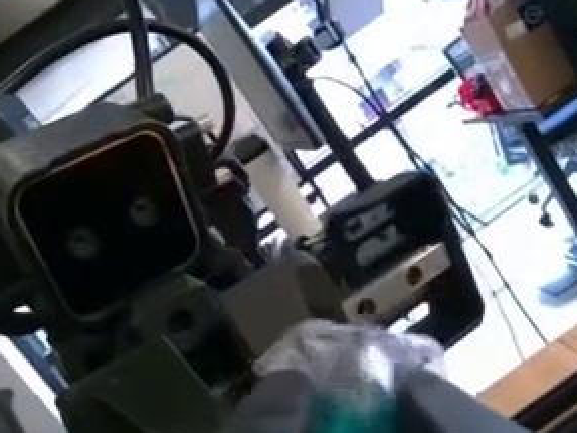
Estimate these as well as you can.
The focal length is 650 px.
How far away does the point at 13,23 sit from the point where this was shot, in m? No need to be exact. Format: JSON

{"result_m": 3.3}

Guess how far the point at 529,373 is from the lens. Answer in m. No need to be exact. Format: JSON

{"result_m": 0.7}

How far does the point at 13,23 sit from the point at 463,25, in m? No need to be exact. Format: JSON

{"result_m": 2.2}

